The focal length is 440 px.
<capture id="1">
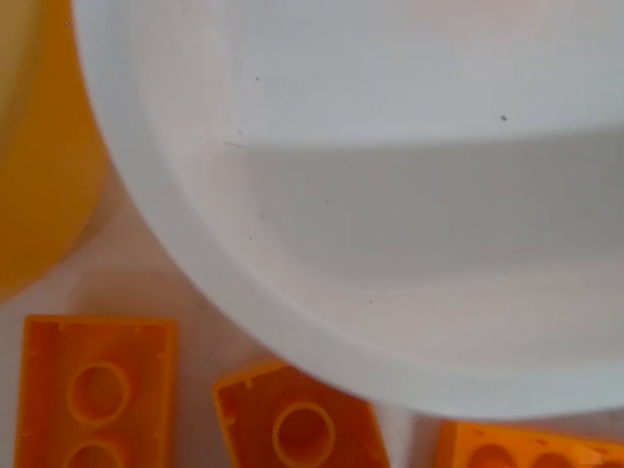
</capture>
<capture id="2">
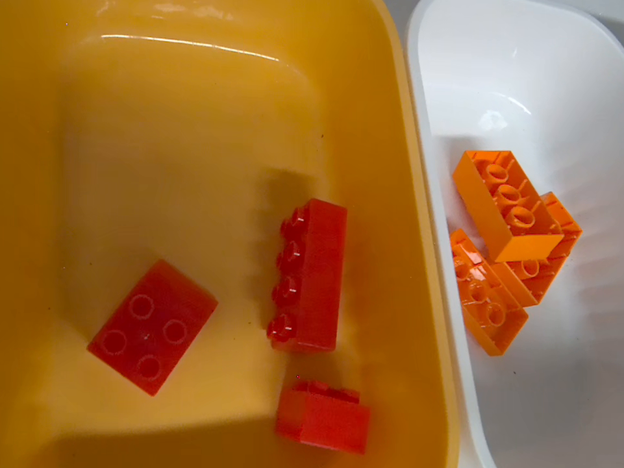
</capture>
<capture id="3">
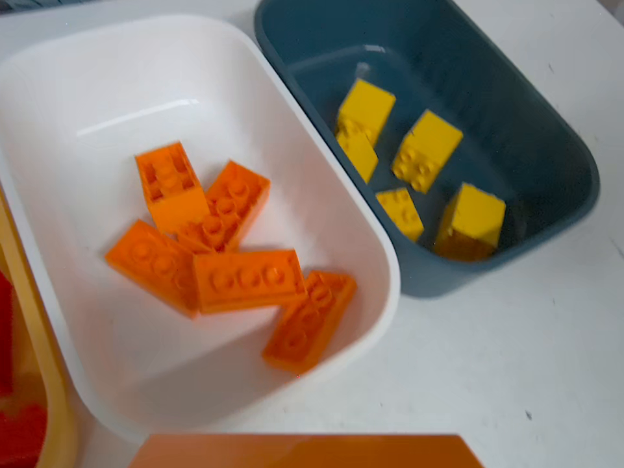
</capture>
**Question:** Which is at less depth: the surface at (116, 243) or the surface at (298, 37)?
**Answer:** The surface at (116, 243)

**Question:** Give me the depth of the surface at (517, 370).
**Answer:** 28.3 cm

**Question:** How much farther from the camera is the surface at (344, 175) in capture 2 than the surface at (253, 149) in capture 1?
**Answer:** 12.1 cm

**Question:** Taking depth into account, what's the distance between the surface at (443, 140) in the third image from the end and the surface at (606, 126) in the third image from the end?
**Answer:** 4.9 cm

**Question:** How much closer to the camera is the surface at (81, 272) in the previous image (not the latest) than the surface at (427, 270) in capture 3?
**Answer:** 5.4 cm

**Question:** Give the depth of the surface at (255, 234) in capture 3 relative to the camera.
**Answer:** 29.7 cm

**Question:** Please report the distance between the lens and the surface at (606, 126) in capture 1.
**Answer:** 12.9 cm

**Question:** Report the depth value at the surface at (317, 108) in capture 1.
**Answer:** 11.9 cm

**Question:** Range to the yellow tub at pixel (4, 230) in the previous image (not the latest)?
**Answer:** 14.8 cm

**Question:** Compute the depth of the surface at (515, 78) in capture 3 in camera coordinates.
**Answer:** 32.8 cm

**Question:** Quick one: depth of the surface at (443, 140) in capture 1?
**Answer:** 12.3 cm

